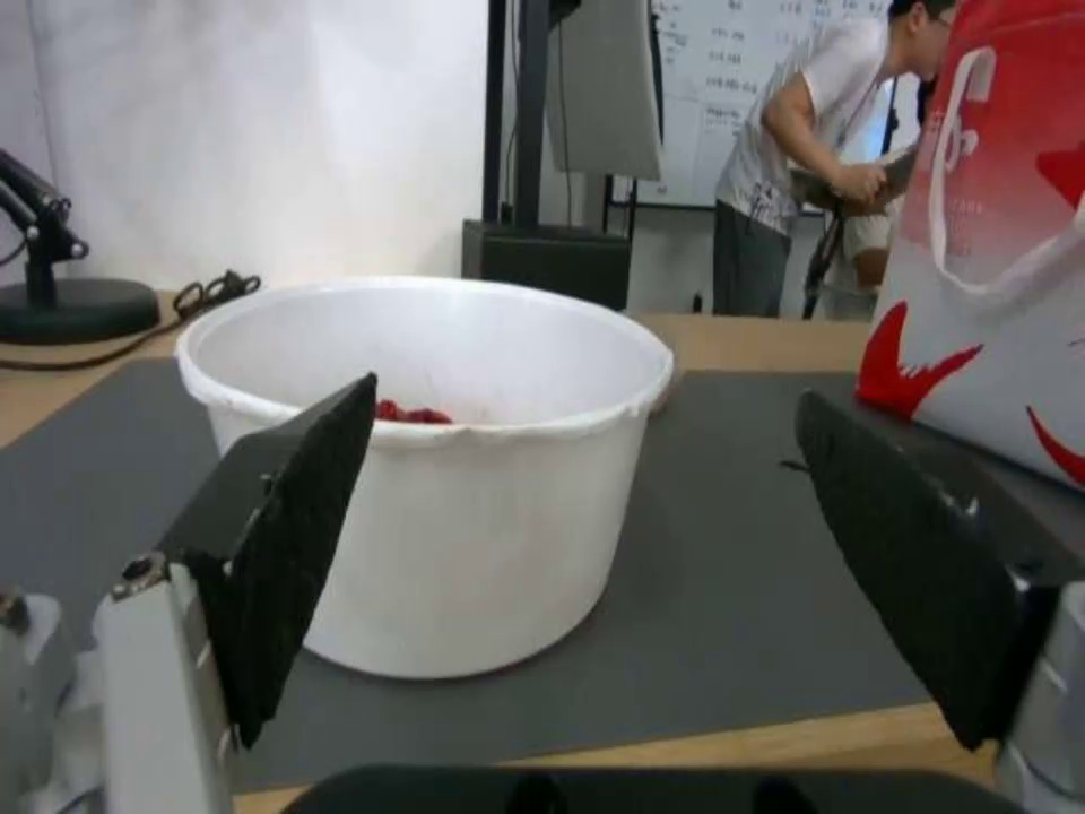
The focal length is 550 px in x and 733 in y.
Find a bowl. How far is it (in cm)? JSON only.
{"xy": [452, 476], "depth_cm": 18.1}
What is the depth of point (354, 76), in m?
0.739
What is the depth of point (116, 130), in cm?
71.1
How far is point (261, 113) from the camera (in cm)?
73.2
